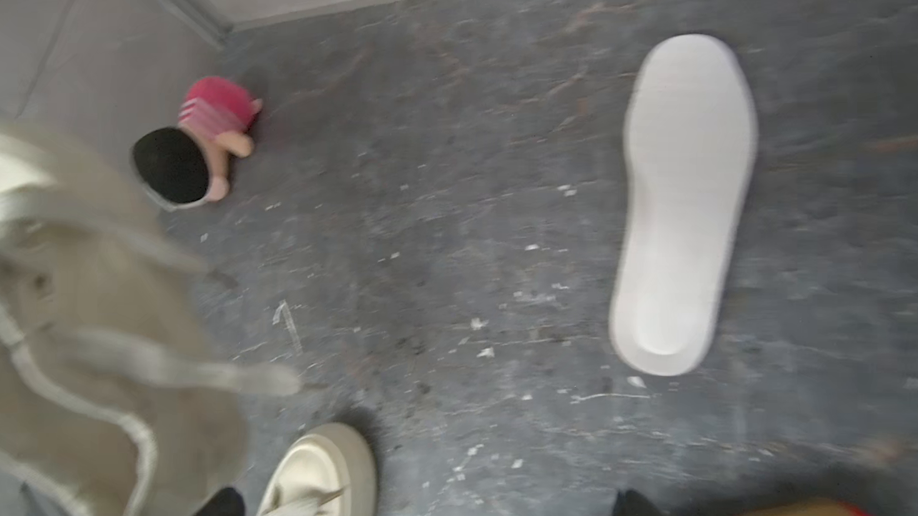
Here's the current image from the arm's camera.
1. Work out how long the white insole is. A rough figure will do. Don't use digits.
Twenty-four centimetres.
2. i need the depth for the white insole
A rough figure will do. Don't use digits.
Thirty-one centimetres.
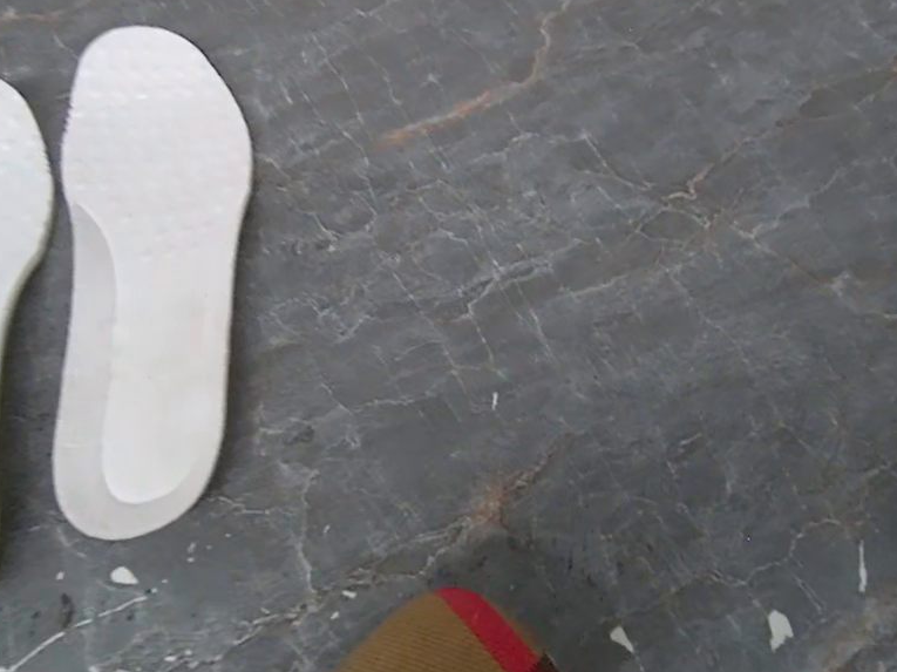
3. i need the depth for the white insole @ (156,157)
A rough figure will do. Don't use digits.
Thirty-five centimetres.
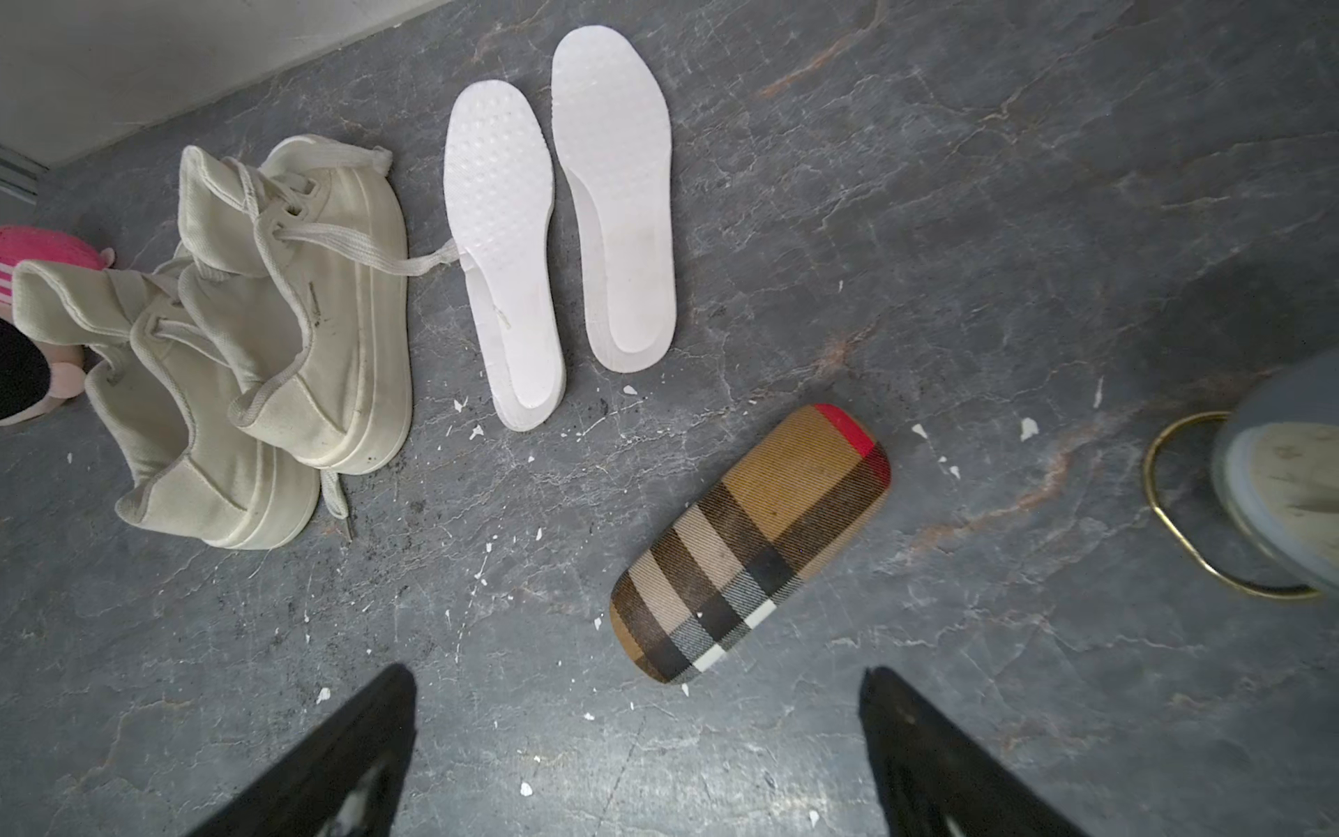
4. i need the depth for the shoe @ (220,489)
A rough figure will do. Don't use digits.
Thirty centimetres.
